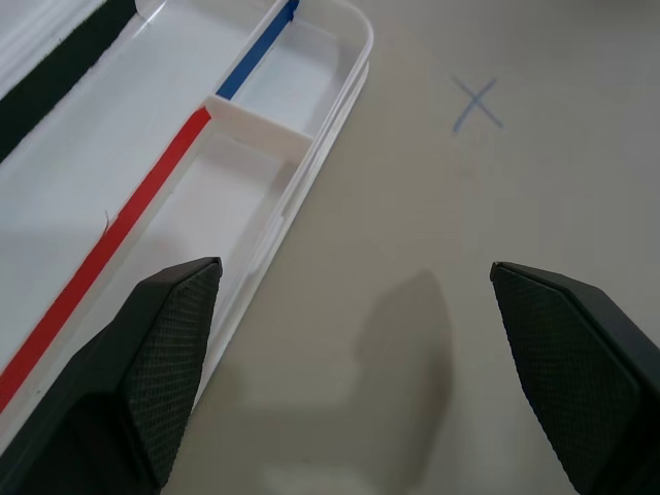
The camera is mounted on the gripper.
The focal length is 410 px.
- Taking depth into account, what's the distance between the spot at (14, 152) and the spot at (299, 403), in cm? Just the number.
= 11.5
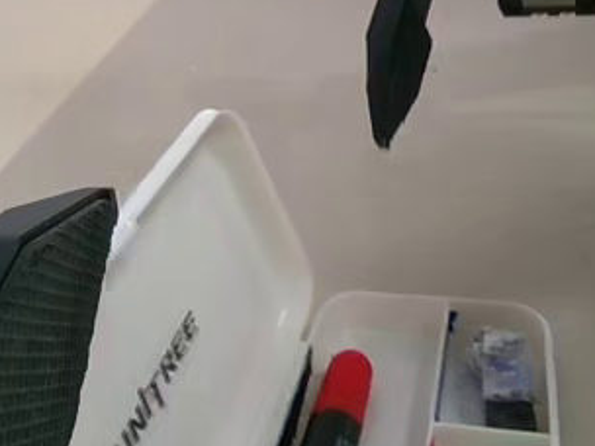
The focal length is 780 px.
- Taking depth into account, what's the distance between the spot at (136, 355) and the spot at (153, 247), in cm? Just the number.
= 2.8
